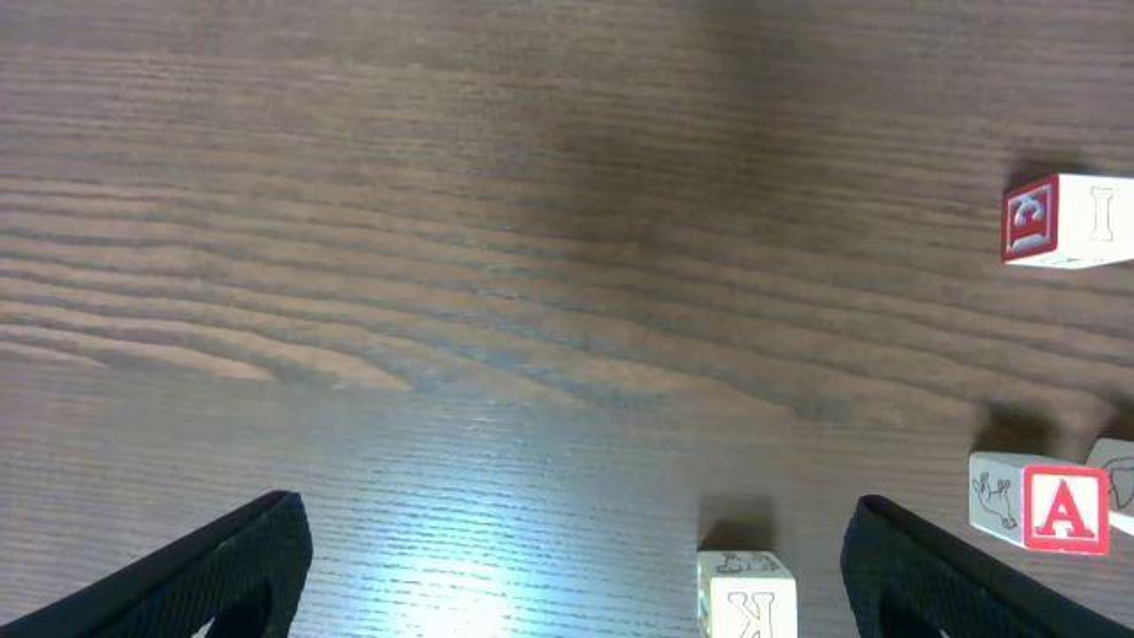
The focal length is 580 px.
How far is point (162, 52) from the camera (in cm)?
25.6
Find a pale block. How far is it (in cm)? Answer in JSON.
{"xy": [746, 583], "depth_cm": 20.3}
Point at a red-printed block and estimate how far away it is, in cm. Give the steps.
Location: (1065, 507)
Edges: (1065, 466), (1065, 552)
Apparent size = 552 - 466 = 86 px
Physical size ≈ 3.0 cm
Depth = focal length · physical size / apparent size = 580 · 3.0 / 86 = 20.2 cm
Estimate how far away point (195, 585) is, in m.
0.069
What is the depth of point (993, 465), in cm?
21.8
